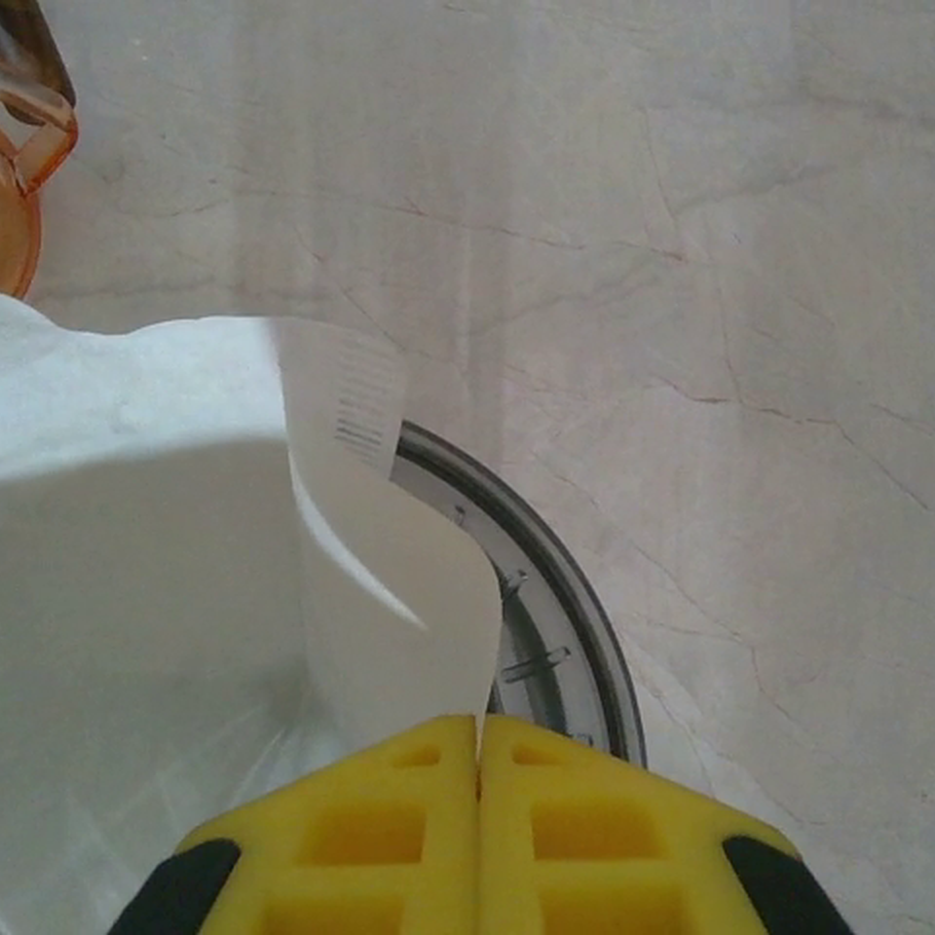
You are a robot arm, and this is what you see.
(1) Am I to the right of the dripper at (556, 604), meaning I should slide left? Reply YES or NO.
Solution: NO
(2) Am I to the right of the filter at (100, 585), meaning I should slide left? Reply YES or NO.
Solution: YES
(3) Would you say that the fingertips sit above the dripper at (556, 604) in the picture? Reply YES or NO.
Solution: NO
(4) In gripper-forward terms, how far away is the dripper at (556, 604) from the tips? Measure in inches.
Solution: approximately 0.6 inches
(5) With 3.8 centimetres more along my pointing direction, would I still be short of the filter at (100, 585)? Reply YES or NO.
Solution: NO
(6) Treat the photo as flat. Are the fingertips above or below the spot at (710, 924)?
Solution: above
